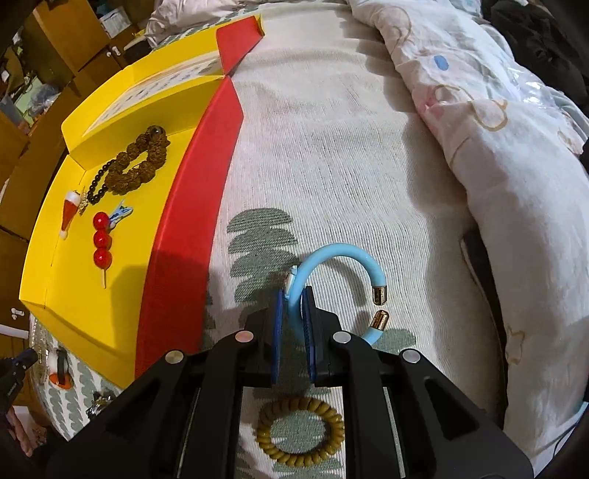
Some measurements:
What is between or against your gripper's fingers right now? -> A light blue open loop with metallic ends
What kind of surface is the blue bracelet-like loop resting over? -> A light cloth with green leaf-like patterns
I want to know how far the box at column 176, row 240 is from the camera. -> 0.116 m.
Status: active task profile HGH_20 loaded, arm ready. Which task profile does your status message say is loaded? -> The loaded task profile is HGH_20.
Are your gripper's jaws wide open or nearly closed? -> Nearly closed
distance camera the point at column 120, row 138 -> 0.228 m.
The box at column 176, row 240 to the point at column 120, row 138, how far? -> 0.247 m.
